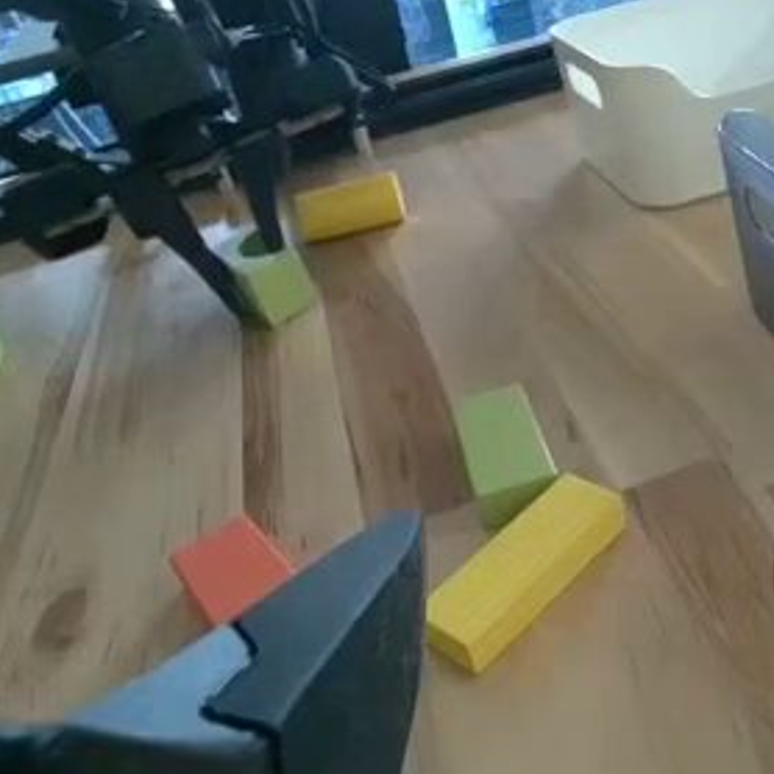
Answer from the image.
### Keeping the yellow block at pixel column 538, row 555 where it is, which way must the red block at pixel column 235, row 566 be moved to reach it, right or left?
Right

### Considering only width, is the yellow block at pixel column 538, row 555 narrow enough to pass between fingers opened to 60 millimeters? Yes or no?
Yes

